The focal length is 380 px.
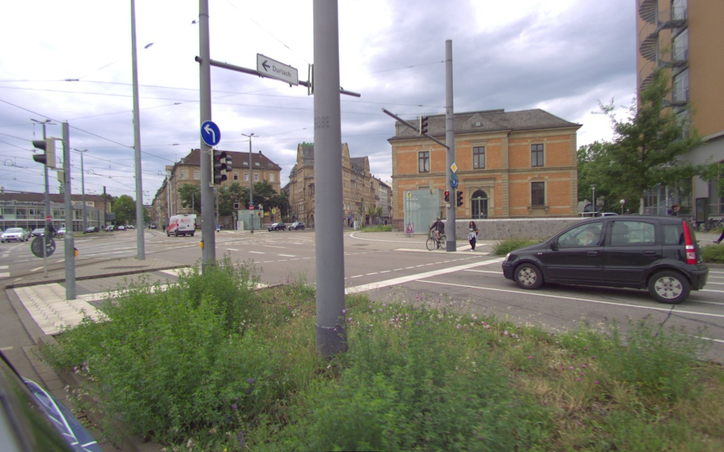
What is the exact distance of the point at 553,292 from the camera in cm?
733

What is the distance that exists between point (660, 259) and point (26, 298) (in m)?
12.2

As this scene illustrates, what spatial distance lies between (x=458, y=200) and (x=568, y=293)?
36.5m

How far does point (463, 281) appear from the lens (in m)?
9.16

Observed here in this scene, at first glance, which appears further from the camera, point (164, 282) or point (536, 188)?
point (536, 188)

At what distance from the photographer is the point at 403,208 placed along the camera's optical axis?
36.3m

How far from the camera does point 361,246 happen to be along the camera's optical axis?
1036 inches

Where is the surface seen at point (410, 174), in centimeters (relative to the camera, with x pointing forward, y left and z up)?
(4477, -649, 577)

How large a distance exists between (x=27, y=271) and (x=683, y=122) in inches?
904

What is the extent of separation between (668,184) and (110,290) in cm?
1772

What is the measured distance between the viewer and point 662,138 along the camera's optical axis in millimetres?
13389

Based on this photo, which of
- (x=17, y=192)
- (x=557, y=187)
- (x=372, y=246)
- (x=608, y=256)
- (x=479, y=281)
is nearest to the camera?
(x=608, y=256)

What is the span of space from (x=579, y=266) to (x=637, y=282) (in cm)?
92

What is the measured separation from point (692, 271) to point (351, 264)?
9.40 meters

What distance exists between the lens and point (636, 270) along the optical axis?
6.54 metres

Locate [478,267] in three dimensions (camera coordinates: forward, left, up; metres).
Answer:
(12.24, -3.98, -1.36)

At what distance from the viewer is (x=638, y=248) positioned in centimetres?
664

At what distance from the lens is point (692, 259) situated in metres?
6.17

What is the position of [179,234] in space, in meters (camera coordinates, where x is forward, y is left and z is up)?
(42.70, 20.10, -1.10)

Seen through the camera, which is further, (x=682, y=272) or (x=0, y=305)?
(x=0, y=305)

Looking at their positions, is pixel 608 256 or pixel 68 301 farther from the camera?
pixel 68 301

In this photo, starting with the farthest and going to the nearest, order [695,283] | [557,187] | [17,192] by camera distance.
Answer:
[17,192] > [557,187] > [695,283]

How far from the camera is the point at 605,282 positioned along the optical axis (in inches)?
271
